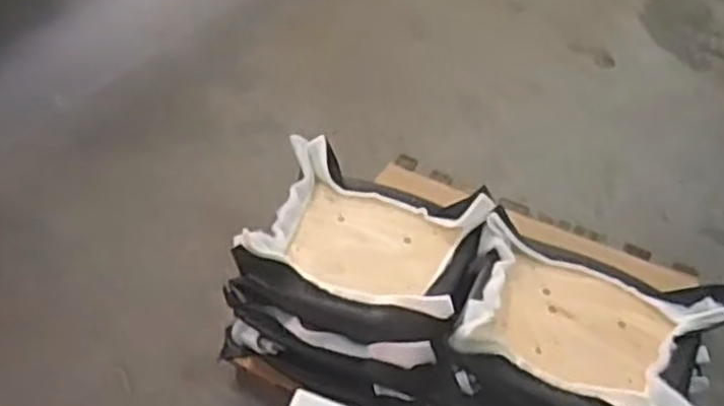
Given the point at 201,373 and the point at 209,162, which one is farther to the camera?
the point at 209,162

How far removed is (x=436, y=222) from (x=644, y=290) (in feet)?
1.653

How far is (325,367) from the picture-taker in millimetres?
1796

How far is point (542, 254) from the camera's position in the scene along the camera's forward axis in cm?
189.3

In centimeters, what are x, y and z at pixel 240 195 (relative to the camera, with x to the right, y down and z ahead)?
(-38.3, -2.4, 247.4)

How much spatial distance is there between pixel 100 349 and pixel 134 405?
0.194 m

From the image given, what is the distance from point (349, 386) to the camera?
1815 mm

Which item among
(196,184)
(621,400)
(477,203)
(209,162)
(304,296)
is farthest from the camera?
(209,162)

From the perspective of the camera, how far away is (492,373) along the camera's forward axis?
5.352 ft

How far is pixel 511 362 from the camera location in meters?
1.602

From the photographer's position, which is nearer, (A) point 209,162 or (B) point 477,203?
(B) point 477,203

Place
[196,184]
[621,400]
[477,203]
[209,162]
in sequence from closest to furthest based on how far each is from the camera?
1. [621,400]
2. [477,203]
3. [196,184]
4. [209,162]

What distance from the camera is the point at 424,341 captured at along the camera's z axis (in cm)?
166.6

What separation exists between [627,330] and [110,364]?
49.15 inches

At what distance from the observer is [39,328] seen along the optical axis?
2.044 meters

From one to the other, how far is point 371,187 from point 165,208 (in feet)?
2.119

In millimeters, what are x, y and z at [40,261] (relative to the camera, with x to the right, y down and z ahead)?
(-911, 165, 2197)

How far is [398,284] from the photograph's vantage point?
1.792 metres

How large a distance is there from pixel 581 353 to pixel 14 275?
4.974ft

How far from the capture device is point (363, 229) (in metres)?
1.888

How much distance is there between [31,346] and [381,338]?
0.946 meters

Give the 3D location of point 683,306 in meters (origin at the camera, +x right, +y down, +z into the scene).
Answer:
(0.735, 0.236, 1.827)
